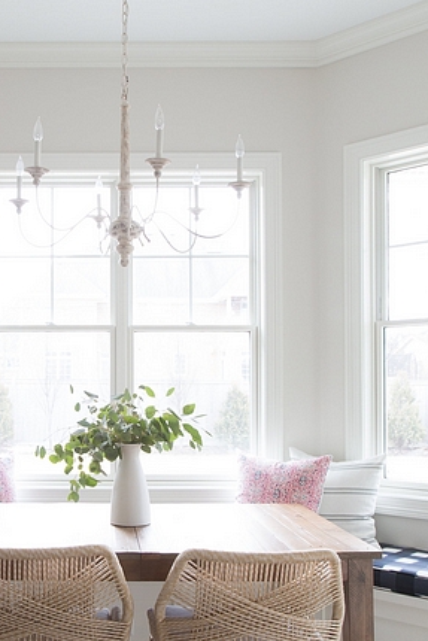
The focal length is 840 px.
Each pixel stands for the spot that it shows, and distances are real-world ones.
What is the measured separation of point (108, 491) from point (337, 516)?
109 centimetres

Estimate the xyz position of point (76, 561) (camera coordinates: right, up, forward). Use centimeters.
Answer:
(-36, -63, 210)

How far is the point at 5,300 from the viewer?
4.12 metres

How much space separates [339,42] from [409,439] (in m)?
1.88

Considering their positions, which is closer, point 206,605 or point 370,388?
point 206,605

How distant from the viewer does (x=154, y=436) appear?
2813 millimetres

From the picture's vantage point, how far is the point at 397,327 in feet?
13.1

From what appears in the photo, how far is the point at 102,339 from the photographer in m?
4.14

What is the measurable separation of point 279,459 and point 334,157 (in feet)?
4.83

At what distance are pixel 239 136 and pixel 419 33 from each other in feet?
2.94

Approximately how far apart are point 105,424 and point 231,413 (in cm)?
141

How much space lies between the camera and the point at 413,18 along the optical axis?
3.94 m

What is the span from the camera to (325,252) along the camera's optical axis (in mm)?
4168

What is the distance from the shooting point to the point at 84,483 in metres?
2.81

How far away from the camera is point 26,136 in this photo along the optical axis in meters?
4.12

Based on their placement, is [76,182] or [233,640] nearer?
[233,640]

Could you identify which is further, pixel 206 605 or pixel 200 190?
pixel 200 190

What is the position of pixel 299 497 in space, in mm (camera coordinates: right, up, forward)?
(376, -789, 3687)

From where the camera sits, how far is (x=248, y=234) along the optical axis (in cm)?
426

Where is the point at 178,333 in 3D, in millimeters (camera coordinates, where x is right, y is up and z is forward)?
(-182, -71, 4171)

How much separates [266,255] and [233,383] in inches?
25.3
